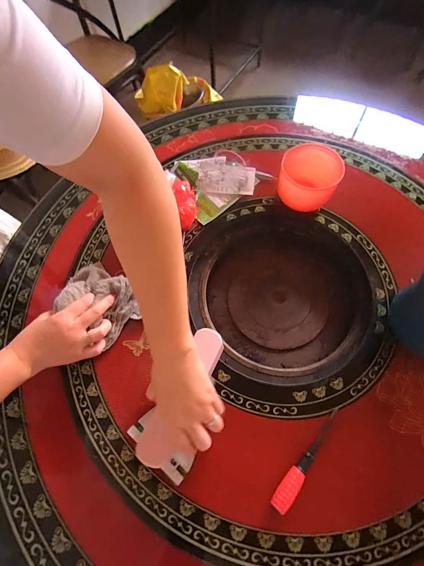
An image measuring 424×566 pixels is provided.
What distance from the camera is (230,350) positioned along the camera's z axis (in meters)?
0.468

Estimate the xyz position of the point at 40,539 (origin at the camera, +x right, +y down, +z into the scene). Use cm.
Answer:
(-24.3, 36.4, 38.4)

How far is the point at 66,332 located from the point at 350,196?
66.3 cm

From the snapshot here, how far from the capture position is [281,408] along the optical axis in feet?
1.337

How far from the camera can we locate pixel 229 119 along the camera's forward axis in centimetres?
72.0

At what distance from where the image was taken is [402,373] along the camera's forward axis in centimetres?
41.6

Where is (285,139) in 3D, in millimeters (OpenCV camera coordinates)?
(168, -328, 622)

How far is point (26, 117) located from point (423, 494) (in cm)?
59.2

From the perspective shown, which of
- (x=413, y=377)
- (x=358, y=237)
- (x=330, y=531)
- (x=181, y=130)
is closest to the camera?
(x=330, y=531)

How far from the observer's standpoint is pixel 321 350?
1.595 feet

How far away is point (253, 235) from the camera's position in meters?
0.560

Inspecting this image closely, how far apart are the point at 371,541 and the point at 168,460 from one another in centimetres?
27.6

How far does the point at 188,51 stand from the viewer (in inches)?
72.40

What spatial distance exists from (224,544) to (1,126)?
50.5 centimetres

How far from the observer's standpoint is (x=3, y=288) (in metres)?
0.562

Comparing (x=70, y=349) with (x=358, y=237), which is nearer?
(x=70, y=349)

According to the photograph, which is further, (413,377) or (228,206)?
(228,206)

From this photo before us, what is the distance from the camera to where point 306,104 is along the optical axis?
902 mm

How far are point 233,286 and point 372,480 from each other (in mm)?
361

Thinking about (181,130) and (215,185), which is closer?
(215,185)

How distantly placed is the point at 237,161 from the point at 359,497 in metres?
0.607

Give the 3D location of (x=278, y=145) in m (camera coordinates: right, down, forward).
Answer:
(0.154, -0.321, 0.630)

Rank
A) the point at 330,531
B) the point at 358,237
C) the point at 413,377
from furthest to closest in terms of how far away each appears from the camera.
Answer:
1. the point at 358,237
2. the point at 413,377
3. the point at 330,531
